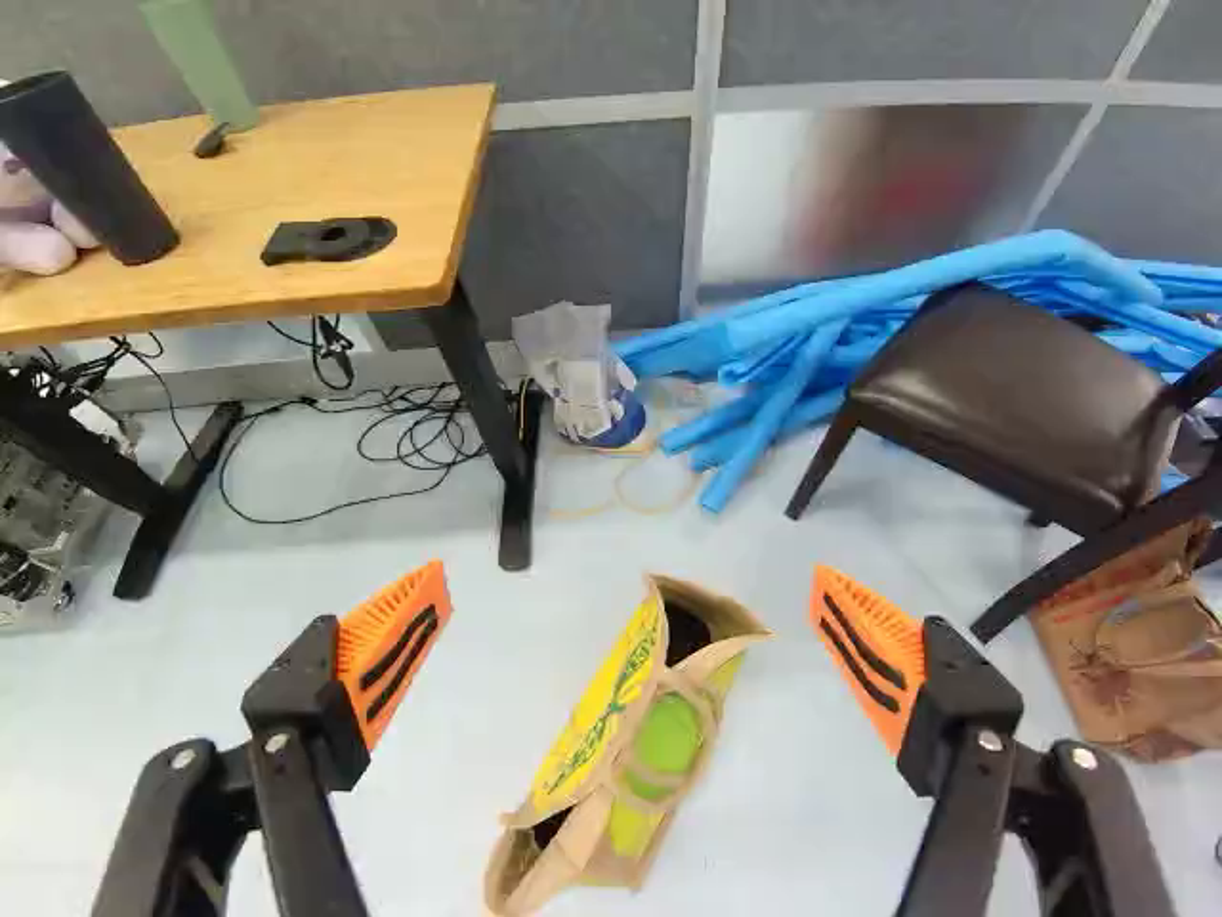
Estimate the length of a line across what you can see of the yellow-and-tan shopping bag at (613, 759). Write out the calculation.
Actual span ~ 21.7 cm
Edge pixels: (562, 730), (680, 796)
Span in pixels = sqrt((680 - 562)**2 + (796 - 730)**2) = 135 px
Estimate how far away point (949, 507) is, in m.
1.10
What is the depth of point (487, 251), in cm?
105.2
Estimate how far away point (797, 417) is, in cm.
117.5
